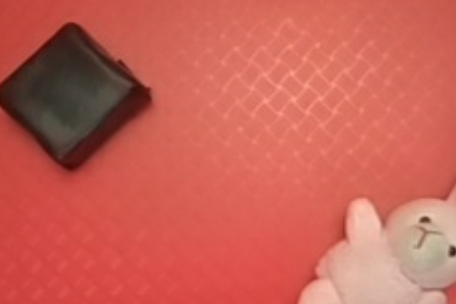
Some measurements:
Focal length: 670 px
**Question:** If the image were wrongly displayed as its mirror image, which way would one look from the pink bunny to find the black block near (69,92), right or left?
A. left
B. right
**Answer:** B

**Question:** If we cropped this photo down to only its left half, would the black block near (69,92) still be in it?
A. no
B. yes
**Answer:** B

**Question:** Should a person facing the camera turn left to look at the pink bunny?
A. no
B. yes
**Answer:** B

